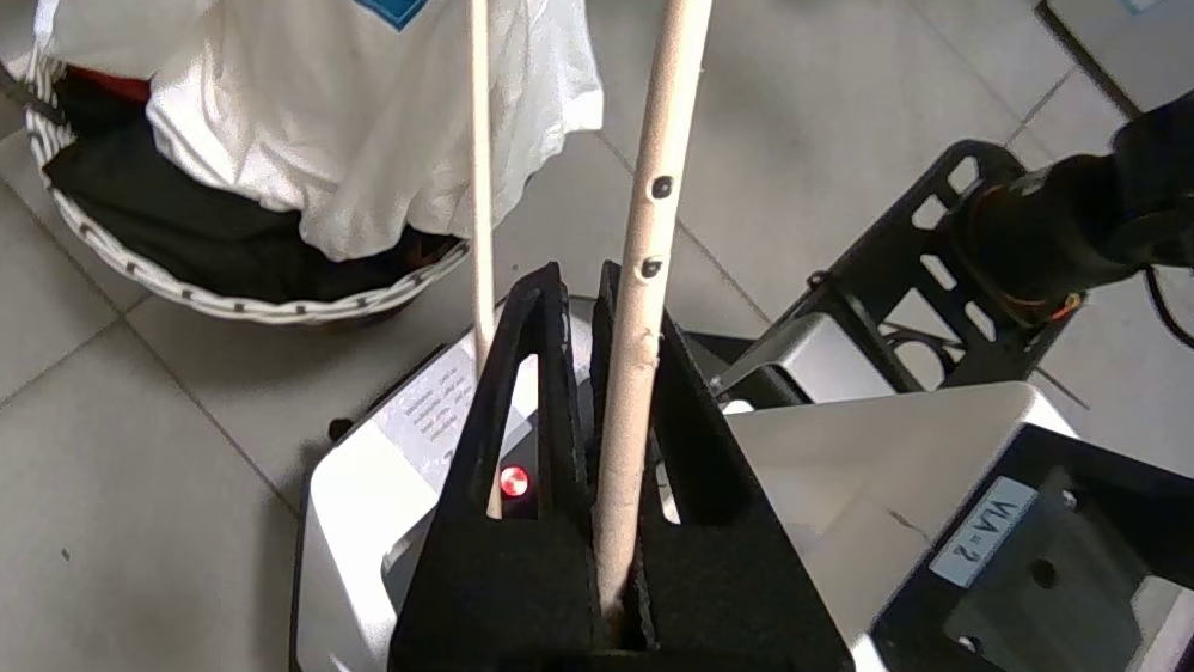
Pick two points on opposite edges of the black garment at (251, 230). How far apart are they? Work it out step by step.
Real size ~ 24.3 cm
Endpoints: (62, 150), (381, 286)
Apparent size = sqrt((381 - 62)**2 + (286 - 150)**2) = 347 px
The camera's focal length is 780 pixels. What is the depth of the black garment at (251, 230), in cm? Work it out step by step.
Depth = focal length * real size / apparent size = 780 * 24.3 / 347 = 54.6 cm
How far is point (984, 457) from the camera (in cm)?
24.9
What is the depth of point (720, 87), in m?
1.106
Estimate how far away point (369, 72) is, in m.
0.450
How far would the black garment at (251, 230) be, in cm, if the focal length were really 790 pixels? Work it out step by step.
Depth = focal length * real size / apparent size = 790 * 24.3 / 347 = 55.3 cm
